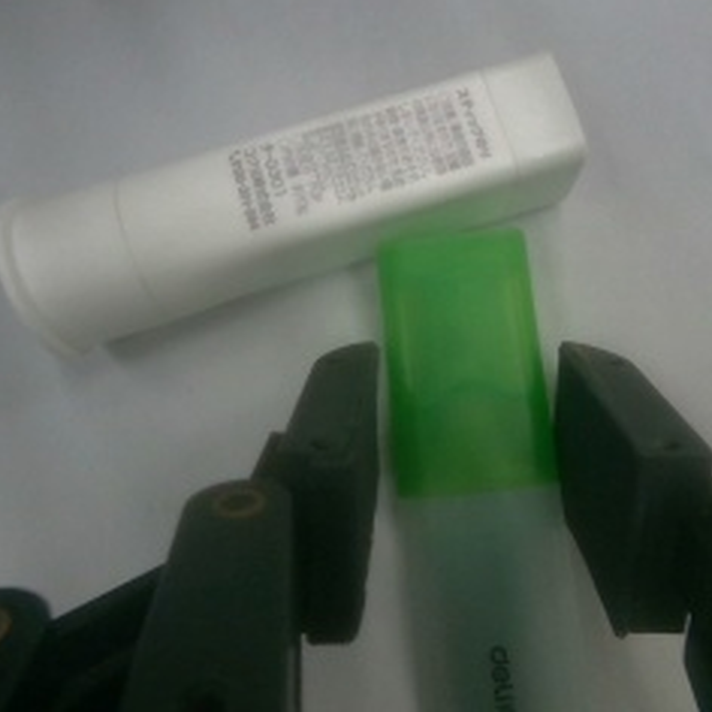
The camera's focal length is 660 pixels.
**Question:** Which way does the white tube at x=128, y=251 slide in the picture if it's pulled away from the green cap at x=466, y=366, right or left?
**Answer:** left

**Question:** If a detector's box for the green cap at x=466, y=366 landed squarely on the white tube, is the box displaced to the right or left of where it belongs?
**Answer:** left

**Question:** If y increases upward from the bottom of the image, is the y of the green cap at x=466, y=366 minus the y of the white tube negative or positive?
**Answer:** negative

